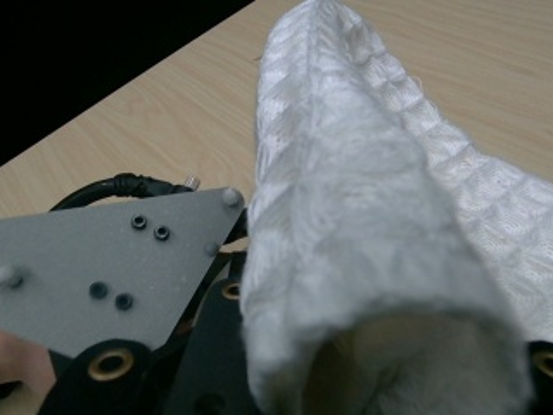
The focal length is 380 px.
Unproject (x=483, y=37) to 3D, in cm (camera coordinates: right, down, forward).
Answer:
(19.2, -15.9, 35.5)

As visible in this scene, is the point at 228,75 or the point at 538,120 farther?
the point at 228,75

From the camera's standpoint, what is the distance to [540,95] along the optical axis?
299 millimetres

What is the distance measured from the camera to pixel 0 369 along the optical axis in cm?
18.9

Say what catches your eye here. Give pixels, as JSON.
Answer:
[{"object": "rolled cloth", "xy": [346, 215]}]

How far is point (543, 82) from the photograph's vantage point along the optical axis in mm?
307

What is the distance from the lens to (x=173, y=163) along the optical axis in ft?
1.10

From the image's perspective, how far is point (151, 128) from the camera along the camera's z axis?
372 mm

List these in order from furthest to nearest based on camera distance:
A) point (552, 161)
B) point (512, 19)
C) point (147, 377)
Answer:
point (512, 19) > point (552, 161) > point (147, 377)

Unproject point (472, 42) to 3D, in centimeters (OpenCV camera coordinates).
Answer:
(18.2, -15.3, 35.4)

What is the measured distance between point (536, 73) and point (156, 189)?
1.090 feet

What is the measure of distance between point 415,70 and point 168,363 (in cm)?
35.0

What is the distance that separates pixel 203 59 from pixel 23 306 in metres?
0.40

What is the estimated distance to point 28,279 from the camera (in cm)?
8.8

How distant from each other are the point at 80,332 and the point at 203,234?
40 millimetres

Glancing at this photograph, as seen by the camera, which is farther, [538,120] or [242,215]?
[538,120]

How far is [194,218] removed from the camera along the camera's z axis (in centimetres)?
11.0

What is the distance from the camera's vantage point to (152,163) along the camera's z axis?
13.40 inches
